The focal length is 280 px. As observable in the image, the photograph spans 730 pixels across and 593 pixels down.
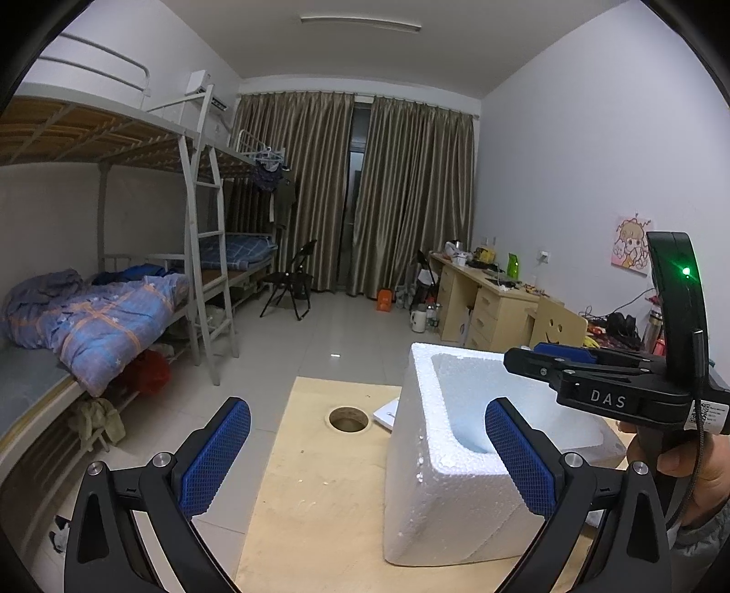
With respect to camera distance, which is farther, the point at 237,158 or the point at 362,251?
the point at 362,251

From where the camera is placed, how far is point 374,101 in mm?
2862

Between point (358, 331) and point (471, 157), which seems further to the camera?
point (471, 157)

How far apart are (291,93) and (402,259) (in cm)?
278.4

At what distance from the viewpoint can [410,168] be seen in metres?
3.196

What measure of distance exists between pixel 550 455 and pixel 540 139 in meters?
2.783

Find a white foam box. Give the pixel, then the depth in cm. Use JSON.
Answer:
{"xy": [438, 461], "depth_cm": 13.9}

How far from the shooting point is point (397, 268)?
3.542m

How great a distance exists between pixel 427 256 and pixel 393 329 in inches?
48.51

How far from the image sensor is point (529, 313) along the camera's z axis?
1.279 meters

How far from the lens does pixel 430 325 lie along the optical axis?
289.5cm

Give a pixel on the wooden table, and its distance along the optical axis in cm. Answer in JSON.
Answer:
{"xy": [320, 493], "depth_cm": 26.8}

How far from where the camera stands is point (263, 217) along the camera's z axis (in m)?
3.325

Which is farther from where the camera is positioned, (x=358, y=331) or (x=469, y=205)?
(x=469, y=205)

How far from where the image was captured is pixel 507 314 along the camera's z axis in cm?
161.0

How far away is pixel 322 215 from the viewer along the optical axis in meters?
3.366

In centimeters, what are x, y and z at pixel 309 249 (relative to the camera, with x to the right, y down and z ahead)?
(-54.3, -63.5, 253.9)

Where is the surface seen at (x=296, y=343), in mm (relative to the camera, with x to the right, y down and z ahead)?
(-576, 212, 2235)

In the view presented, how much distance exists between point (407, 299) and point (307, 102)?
2939mm
